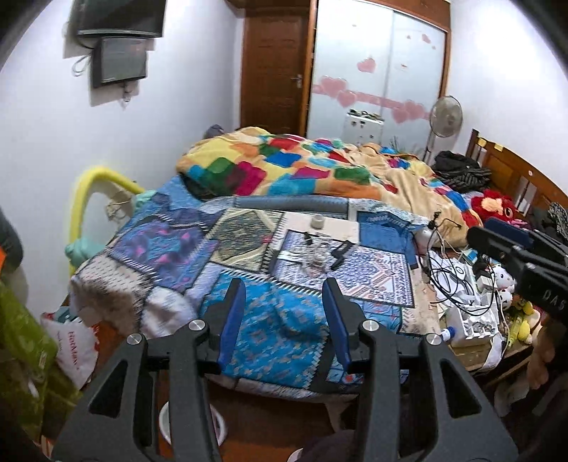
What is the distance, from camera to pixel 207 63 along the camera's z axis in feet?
5.247

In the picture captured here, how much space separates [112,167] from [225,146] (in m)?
0.731

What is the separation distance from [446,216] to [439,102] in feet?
4.466

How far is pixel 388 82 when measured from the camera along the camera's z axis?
163.9 centimetres

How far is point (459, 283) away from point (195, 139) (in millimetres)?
2183

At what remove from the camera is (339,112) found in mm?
1921

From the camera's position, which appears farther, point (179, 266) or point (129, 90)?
point (129, 90)

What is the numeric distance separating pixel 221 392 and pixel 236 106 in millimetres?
2989

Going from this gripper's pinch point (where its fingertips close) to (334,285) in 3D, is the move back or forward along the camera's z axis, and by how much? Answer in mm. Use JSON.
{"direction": "back", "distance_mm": 21}

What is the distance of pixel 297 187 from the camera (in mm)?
714

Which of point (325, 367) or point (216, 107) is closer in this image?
point (325, 367)

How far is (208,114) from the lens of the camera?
6.448 ft

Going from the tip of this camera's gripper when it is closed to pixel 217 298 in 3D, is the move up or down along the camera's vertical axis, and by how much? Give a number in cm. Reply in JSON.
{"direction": "down", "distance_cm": 9.5}

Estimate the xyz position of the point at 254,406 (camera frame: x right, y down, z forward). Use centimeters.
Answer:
(-10.1, 58.7, 53.9)

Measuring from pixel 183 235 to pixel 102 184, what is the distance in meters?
0.873

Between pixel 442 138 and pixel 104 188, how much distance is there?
107.34 inches

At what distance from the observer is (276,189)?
2.432ft

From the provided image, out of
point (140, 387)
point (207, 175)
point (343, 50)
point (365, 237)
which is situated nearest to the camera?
point (140, 387)

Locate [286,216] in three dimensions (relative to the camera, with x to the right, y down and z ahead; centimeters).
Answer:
(0.5, -3.4, 60.7)

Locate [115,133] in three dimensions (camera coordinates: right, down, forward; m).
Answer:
(-0.957, -0.542, 0.872)

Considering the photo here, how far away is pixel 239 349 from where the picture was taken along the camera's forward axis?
0.345 metres

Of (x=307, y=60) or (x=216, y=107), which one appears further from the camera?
(x=216, y=107)

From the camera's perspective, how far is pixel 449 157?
3.666ft

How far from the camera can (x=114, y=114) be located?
811 mm

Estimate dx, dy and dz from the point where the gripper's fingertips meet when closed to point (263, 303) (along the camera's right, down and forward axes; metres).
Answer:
(-0.038, 0.103, 0.255)

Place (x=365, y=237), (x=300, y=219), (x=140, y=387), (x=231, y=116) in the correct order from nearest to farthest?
(x=140, y=387)
(x=365, y=237)
(x=300, y=219)
(x=231, y=116)

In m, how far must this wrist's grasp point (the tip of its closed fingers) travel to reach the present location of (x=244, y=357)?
0.301
